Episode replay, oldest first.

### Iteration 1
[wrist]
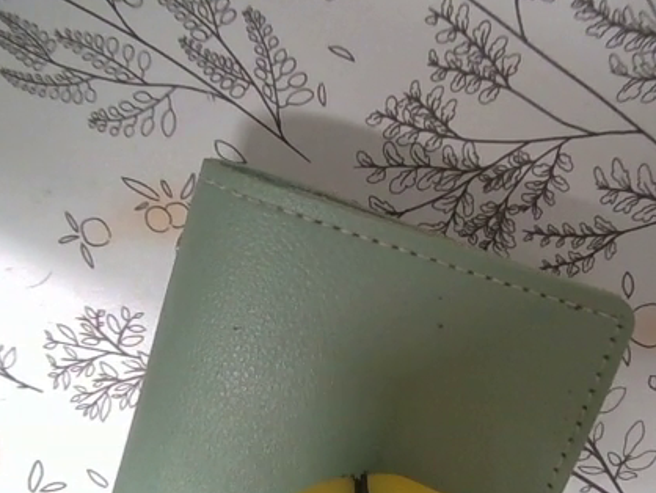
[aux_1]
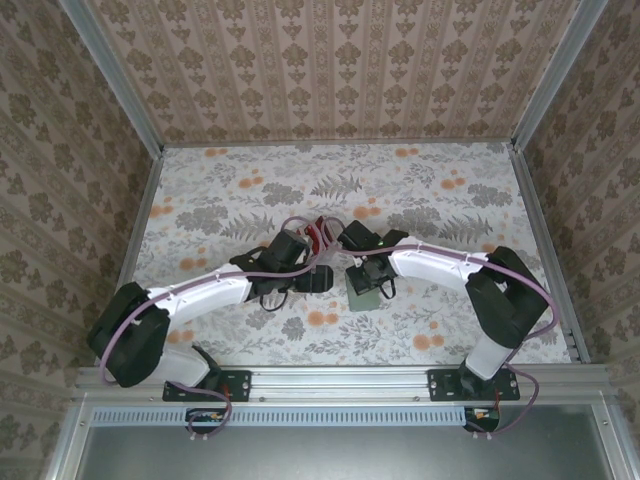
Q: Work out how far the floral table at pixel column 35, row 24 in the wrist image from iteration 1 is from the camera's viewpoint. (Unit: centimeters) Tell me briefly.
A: Approximately 11.5 centimetres.
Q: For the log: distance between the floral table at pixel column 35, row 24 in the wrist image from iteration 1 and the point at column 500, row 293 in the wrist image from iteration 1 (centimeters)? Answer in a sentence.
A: My estimate is 9.5 centimetres.

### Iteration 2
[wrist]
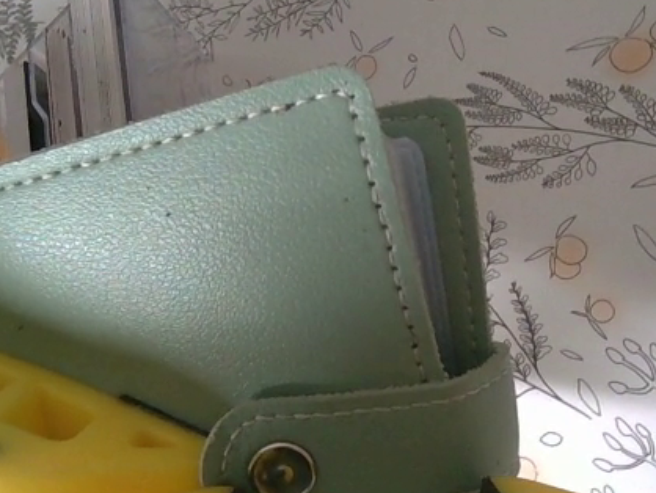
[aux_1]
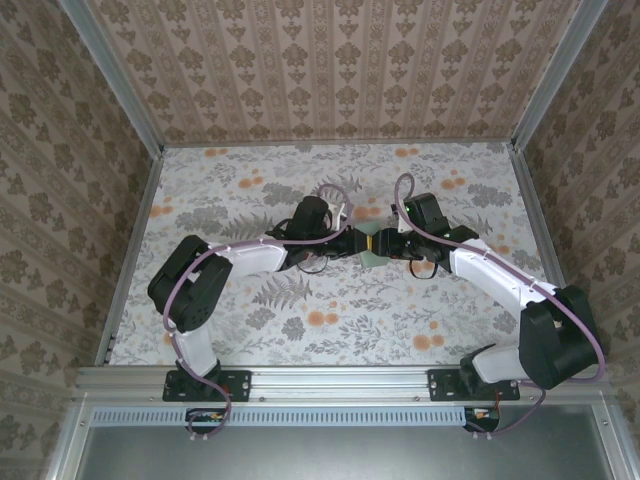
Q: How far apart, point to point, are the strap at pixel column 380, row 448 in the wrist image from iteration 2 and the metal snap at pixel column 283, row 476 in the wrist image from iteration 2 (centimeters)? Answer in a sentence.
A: The distance is about 1.4 centimetres.
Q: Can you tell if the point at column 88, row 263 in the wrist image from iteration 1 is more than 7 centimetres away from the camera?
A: yep
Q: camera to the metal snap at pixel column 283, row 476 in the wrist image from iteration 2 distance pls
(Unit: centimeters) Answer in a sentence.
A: The camera is 8.5 centimetres from the metal snap at pixel column 283, row 476 in the wrist image from iteration 2.
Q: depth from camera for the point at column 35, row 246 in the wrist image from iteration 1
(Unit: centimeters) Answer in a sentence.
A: It's roughly 12.2 centimetres from the lens.
